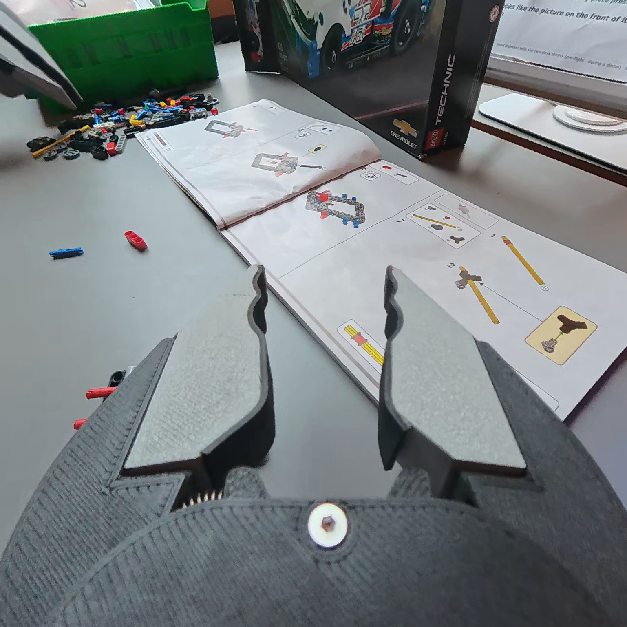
In the depth comparison of point (374, 424) and point (280, 303), the closer one is point (374, 424).
Of point (73, 439) and point (609, 4), the one nearer the lens is point (73, 439).
In terms of distance to the camera, between point (98, 24) and point (454, 169) the larger belongs to point (98, 24).
The direct distance between point (73, 439) and point (609, 4) works out to 45.2 centimeters.
By my estimate, point (493, 447) is 6.5 centimeters from the camera.
The distance separating point (454, 169) and point (493, 447) is roughly 33.7 centimeters.
The segment joining point (280, 303) and point (374, 424) has a length of 10.5 centimeters.
